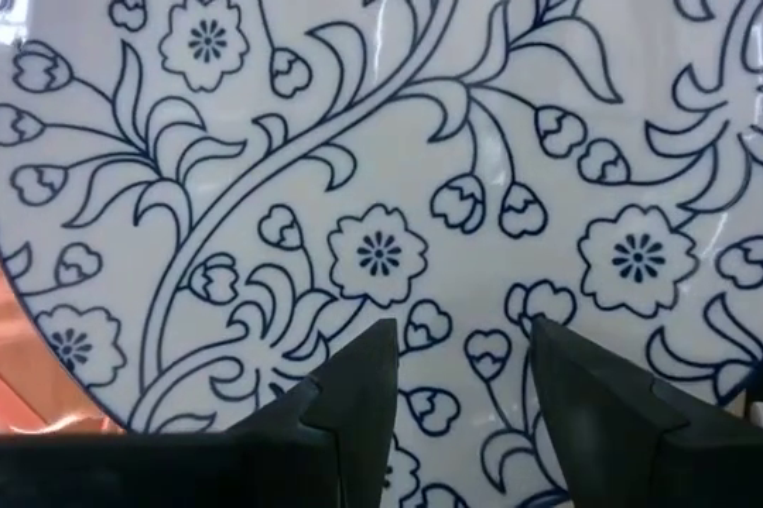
Operator: Can you see the patterned plate?
Robot: Yes.
